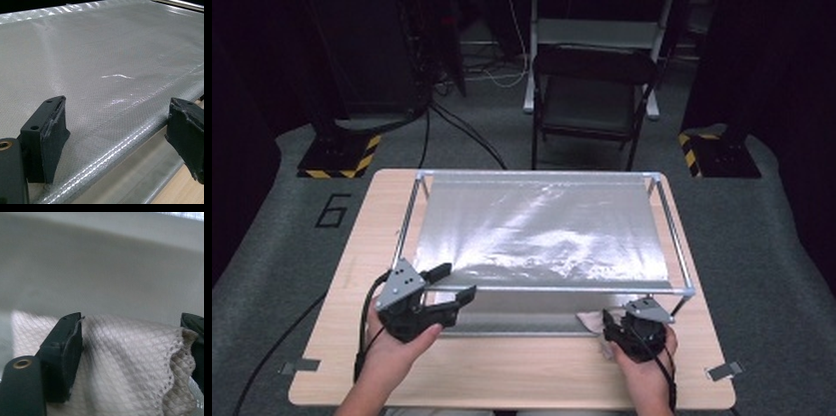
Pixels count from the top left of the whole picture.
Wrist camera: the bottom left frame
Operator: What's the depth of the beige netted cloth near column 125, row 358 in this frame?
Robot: 8.5 cm
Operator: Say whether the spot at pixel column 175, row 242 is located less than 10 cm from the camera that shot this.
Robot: no
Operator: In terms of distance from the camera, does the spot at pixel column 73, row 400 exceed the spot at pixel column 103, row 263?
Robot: no
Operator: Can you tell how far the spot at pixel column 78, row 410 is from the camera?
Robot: 7.9 cm
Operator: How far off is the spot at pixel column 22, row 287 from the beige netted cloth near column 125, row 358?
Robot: 12.6 cm
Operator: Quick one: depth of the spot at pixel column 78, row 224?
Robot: 23.4 cm
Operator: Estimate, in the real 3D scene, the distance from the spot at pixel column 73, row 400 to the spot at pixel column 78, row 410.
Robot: 0.4 cm
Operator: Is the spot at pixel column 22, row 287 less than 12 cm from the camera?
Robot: no
